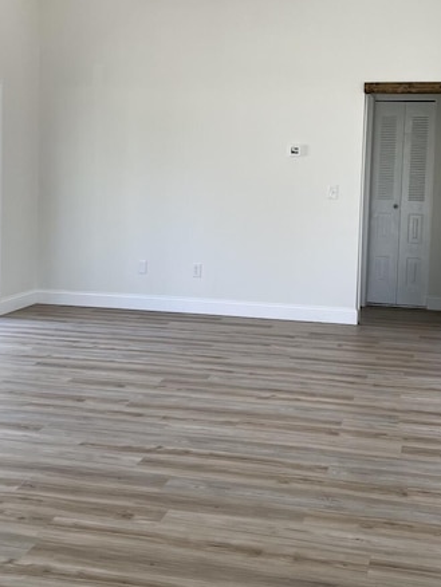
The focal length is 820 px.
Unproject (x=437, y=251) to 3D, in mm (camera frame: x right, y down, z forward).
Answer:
(2305, -454, 8708)

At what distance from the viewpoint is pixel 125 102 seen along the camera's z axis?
807 cm

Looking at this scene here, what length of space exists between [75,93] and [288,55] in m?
2.21

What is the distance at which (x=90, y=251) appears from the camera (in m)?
8.44

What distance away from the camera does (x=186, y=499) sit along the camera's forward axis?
3.75 metres

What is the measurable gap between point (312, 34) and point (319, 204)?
1.60 m

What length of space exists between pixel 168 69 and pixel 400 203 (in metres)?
2.83

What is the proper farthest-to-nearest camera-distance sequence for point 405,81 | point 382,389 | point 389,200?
point 389,200 → point 405,81 → point 382,389

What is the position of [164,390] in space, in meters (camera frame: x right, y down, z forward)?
(-0.37, 0.63, 5.50)

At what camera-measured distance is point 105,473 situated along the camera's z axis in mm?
4039

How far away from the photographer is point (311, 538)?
134 inches

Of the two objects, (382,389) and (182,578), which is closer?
(182,578)

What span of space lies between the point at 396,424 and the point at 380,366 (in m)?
1.42

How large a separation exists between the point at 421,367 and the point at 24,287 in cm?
414

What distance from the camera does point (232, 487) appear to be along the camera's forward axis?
12.8 ft

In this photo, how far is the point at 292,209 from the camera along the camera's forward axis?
7.82 m

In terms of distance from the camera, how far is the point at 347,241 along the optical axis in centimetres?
773

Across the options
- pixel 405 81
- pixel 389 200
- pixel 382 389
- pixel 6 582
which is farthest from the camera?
pixel 389 200

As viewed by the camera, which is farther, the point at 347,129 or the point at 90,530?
the point at 347,129

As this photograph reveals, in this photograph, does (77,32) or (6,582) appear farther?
(77,32)

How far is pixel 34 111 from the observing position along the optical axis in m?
8.29

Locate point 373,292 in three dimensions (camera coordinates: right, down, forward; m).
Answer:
(1.67, -0.02, 9.02)

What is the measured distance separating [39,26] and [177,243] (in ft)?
8.66
